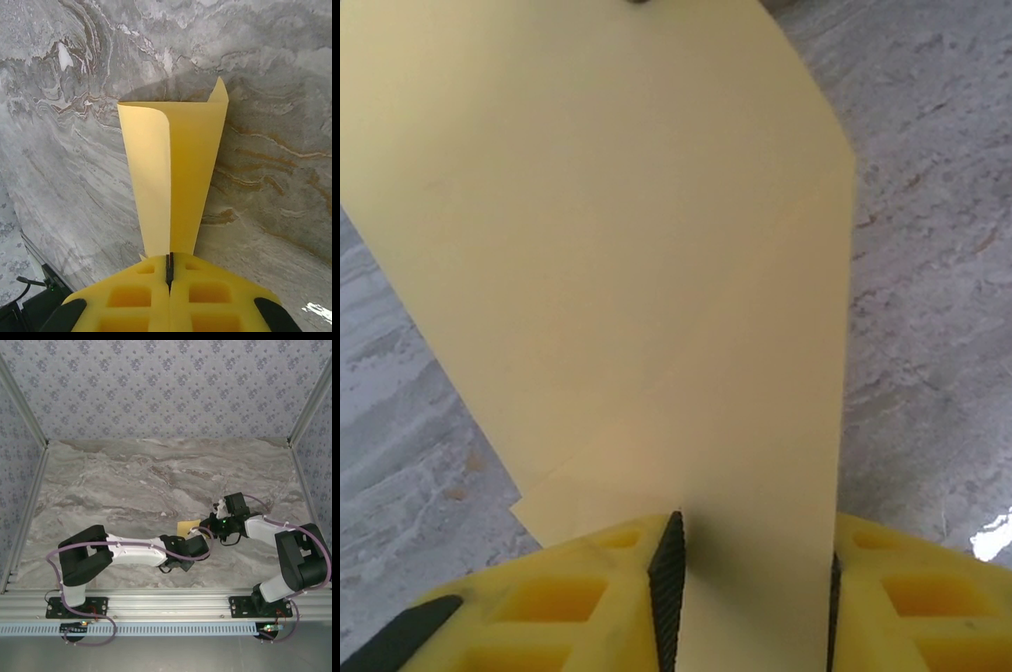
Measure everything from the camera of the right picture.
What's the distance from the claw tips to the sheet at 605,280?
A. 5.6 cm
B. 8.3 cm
A. 5.6 cm
